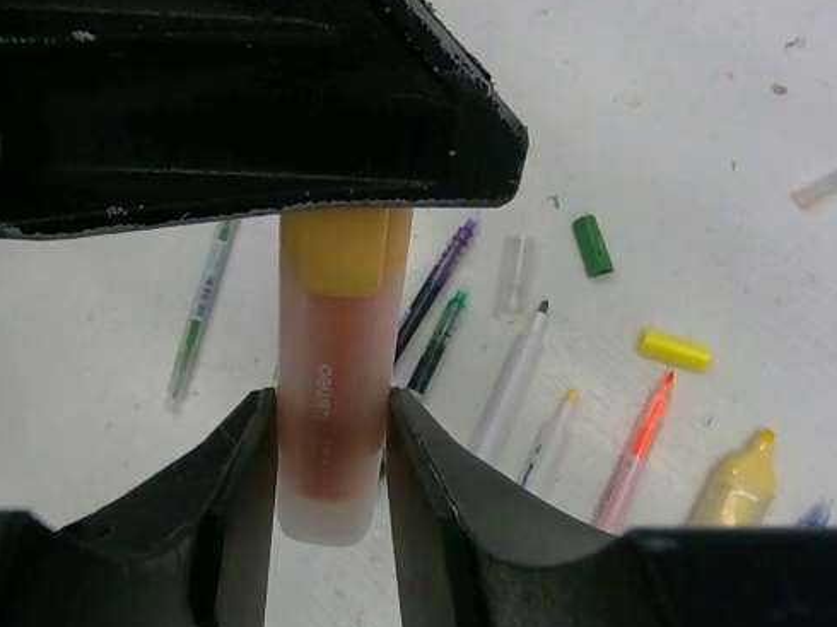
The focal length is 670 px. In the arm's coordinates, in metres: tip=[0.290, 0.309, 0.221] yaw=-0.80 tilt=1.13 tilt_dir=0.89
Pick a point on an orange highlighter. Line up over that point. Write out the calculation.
Orange highlighter: pixel (332, 332)
Spot straight below the gripper: (330, 371)
Error right in the image ≈ 0.006 m
Error up in the image ≈ 0.004 m
Image right, in the arm's axes = (cos(yaw), sin(yaw)) = (cos(-0.80), sin(-0.80)) = (0.697, -0.717)
Image up, in the arm's axes = (-sin(yaw), cos(yaw)) = (0.717, 0.697)
Move = error right × image right + error up × image up = 0.006 × (0.697, -0.717) + 0.004 × (0.717, 0.697) = (0.007, -0.002) m
Goal = tip + move = (0.290, 0.309) + (0.007, -0.002) = (0.297, 0.307) m
Length of the move = √(0.007² + (-0.002)²) = 0.007 m
Lined up to begin with (within 0.02 m)? 0.007 < 0.02, so yes
